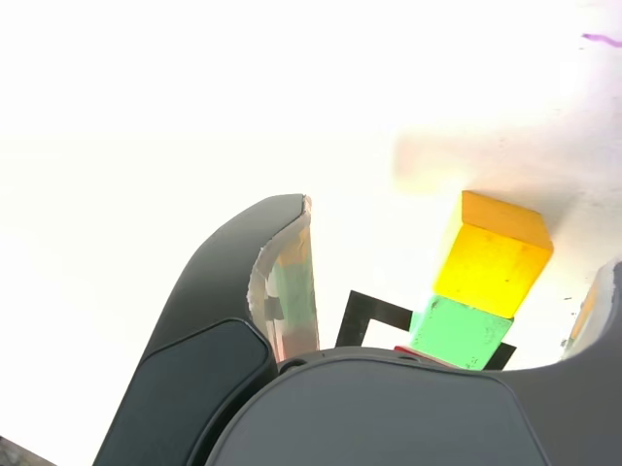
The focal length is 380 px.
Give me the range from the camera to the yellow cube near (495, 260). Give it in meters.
It's 0.166 m away.
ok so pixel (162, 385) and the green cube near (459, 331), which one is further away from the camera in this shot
The green cube near (459, 331) is the more distant one.
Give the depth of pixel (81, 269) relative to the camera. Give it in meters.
Estimated at 0.350 m.
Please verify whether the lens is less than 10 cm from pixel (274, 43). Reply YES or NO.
NO
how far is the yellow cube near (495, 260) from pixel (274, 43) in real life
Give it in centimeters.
approx 15.2 cm
